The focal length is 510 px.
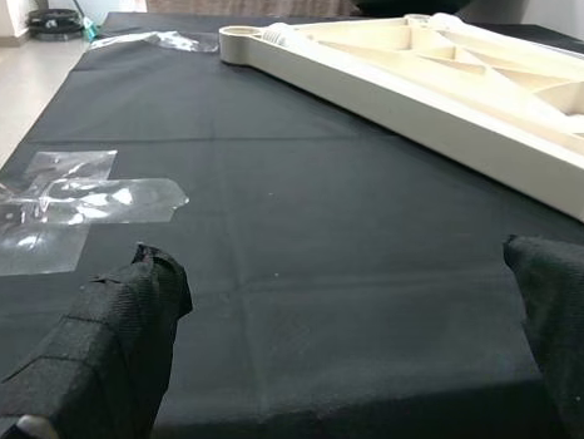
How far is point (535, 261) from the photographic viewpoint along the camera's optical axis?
91 mm

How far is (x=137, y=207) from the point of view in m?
0.321

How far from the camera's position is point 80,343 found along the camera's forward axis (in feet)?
0.232

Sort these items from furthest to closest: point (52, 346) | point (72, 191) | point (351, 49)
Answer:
point (351, 49) → point (72, 191) → point (52, 346)

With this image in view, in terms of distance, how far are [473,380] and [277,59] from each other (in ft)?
1.487

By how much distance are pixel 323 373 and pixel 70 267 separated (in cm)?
14.2

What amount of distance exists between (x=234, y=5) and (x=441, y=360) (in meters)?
1.272

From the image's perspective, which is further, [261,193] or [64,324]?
[261,193]

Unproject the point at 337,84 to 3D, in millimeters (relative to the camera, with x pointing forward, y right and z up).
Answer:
(500, 47, 133)

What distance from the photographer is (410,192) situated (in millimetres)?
355

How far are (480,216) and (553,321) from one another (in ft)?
0.843

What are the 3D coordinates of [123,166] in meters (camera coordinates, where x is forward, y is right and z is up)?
(0.369, -0.118, 0.038)

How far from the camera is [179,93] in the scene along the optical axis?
1.712ft

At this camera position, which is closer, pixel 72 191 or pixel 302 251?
pixel 302 251

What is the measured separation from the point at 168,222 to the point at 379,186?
14.8 cm

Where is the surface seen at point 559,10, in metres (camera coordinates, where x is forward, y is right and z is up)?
(0.963, 0.525, 0.408)

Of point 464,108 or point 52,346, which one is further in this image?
point 464,108

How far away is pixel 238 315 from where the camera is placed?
23.5cm

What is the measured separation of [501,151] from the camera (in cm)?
36.7

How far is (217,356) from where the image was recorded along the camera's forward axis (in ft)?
0.696

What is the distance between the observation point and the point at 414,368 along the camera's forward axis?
8.21 inches

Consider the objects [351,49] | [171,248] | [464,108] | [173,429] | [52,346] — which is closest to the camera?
[52,346]
